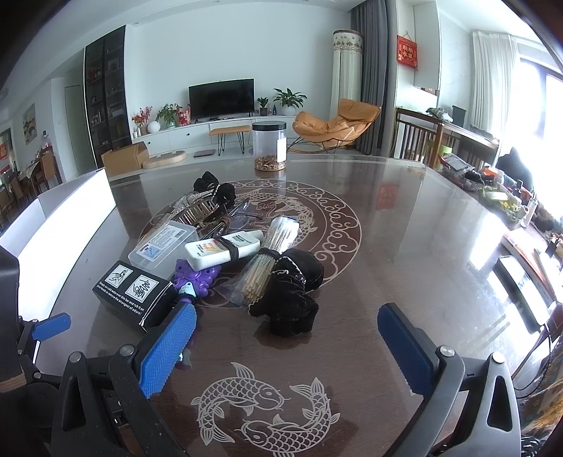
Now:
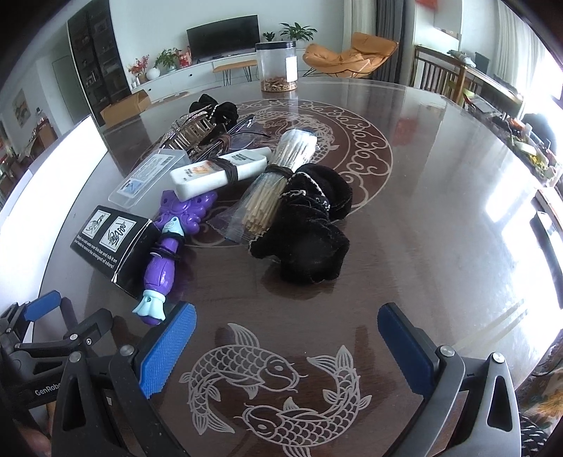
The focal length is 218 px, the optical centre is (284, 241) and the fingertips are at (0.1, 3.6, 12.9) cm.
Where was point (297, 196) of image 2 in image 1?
[282, 274]
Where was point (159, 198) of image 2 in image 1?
[174, 264]
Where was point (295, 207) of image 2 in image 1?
[281, 283]
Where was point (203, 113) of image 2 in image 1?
[208, 194]
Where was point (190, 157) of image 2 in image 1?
[197, 231]
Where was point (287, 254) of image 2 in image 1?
[275, 314]
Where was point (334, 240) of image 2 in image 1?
[307, 305]
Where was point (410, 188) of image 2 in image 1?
[375, 260]
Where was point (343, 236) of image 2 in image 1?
[314, 302]
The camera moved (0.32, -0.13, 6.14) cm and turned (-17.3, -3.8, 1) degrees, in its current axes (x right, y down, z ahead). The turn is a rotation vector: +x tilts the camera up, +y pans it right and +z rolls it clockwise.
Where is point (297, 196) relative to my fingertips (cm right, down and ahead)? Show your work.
In image 1: (282, 274)
Lens distortion: small
With the camera's turn undone = (282, 274) rotated by (17.3, 3.8, -1) degrees = (297, 208)
Parallax in y = 208 - 196 = 12 px
Pixels from centre = 208 - 241 = -33 px
Depth = (focal length · move down - pixels from centre · move ahead) / parallax = (218 · (-0.13) - (-33) · 6.14) / 12 = (-28.34 - (-202.62)) / 12 = 174.28 / 12 = 14.5 cm
Right of the camera = (x - centre x) · depth / focal length = (297 - 284) · 14.5 / 218 = 0.9 cm
Down from the camera = (y - centre y) · depth / focal length = (196 - 241) · 14.5 / 218 = -3.0 cm
From the fingertips = (right, down, depth) - fingertips = (0.9, -3.0, 14.5) - (0.1, 3.6, 12.9) = (0.8, -6.6, 1.6) cm
Would the fingertips close on that exact spot? no
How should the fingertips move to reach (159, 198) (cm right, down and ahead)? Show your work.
In image 1: (174, 264)
Lens distortion: too large to triangulate
Estimated depth ≈ 18.3 cm
Right of the camera ≈ -12.2 cm
Down from the camera ≈ -4.2 cm
From the fingertips = (right, down, depth) - fingertips = (-12.2, -4.2, 18.3) - (0.1, 3.6, 12.9) = (-12.3, -7.8, 5.4) cm
Would the fingertips close on that exact spot? no
